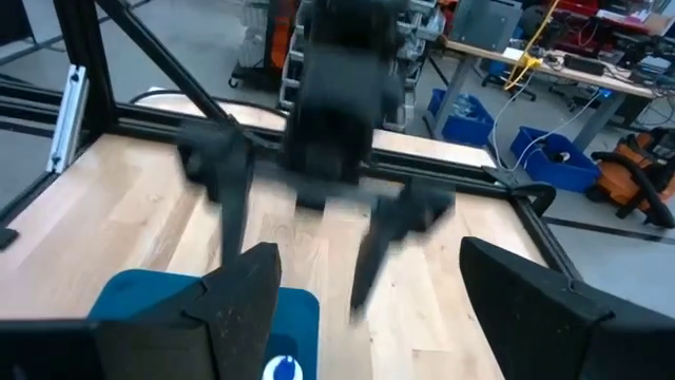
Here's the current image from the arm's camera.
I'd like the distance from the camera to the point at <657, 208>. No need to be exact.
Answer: 224 cm.
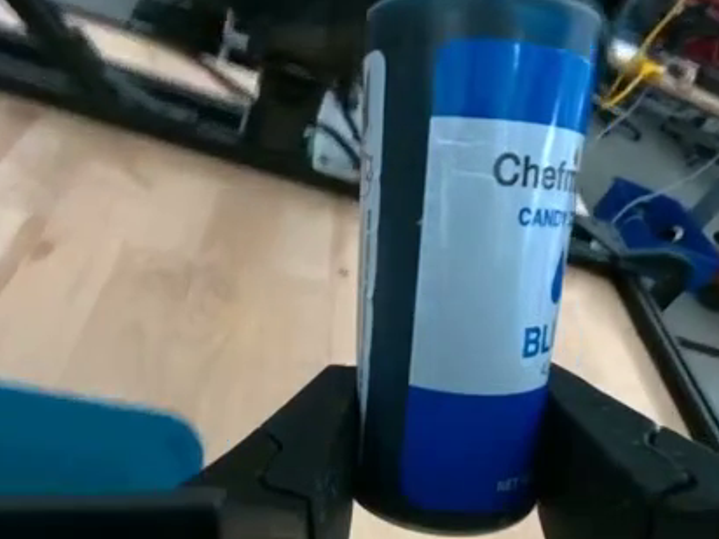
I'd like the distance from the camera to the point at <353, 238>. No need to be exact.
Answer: 47 cm.
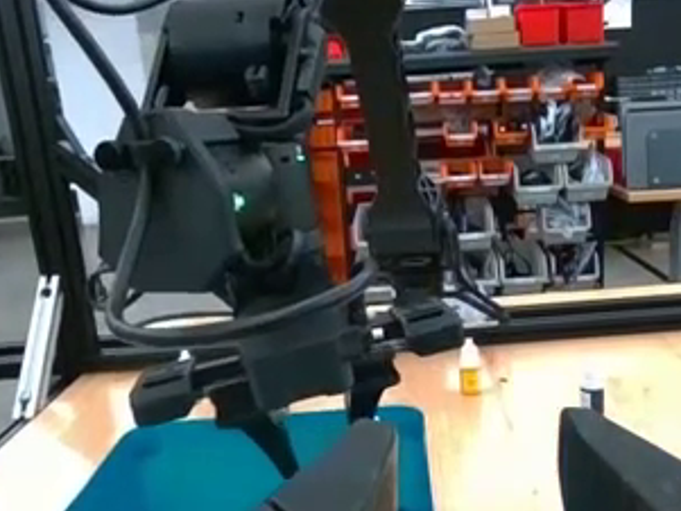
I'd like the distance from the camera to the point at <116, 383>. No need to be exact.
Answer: 77 cm.
